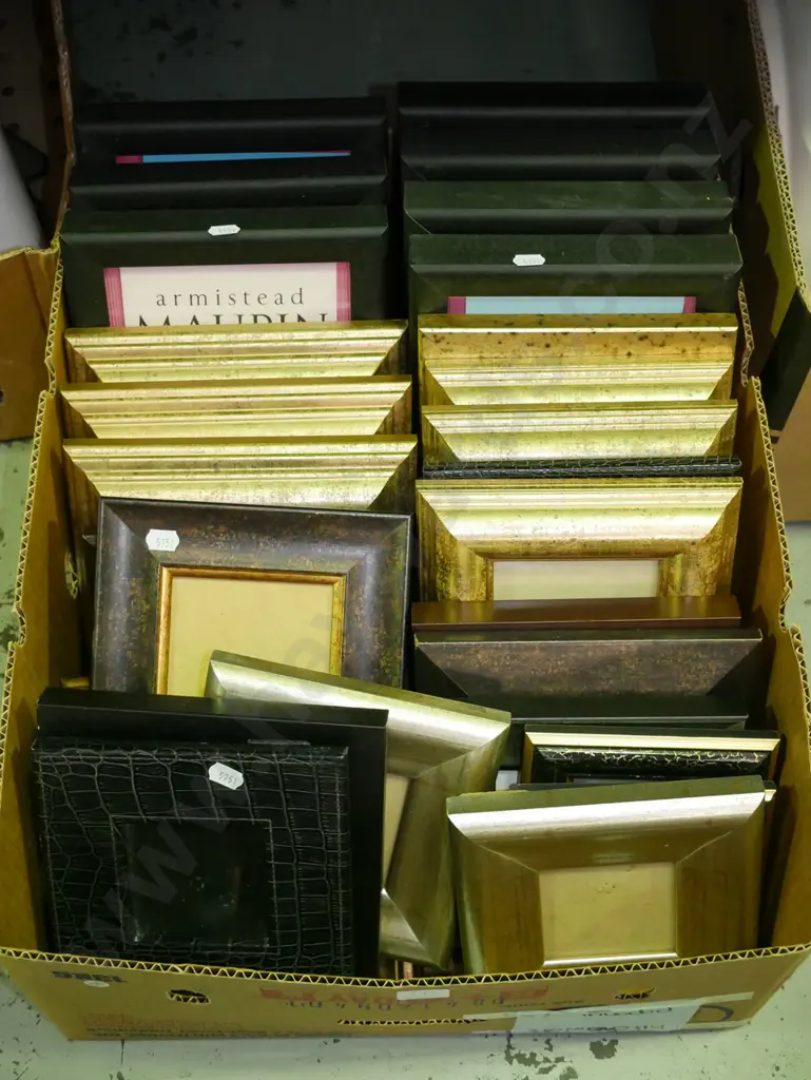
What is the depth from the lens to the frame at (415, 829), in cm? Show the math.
Edge pixels: (205, 689), (500, 762)
Real size across the line of sight ≈ 16.8 cm
Size in the image = sqrt((500 - 205)^2 + (762 - 689)^2) = 304 px
Focal length ≈ 1440 px
Depth = focal length * real size / size in the image = 1440 * 16.8 / 304 = 79.6 cm
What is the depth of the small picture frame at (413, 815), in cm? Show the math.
Edge pixels: (206, 680), (506, 745)
Real size across the line of sight ≈ 16.9 cm
Size in the image = sqrt((506 - 206)^2 + (745 - 680)^2) = 307 px
Depth = focal length * real size / size in the image = 1440 * 16.9 / 307 = 79.3 cm
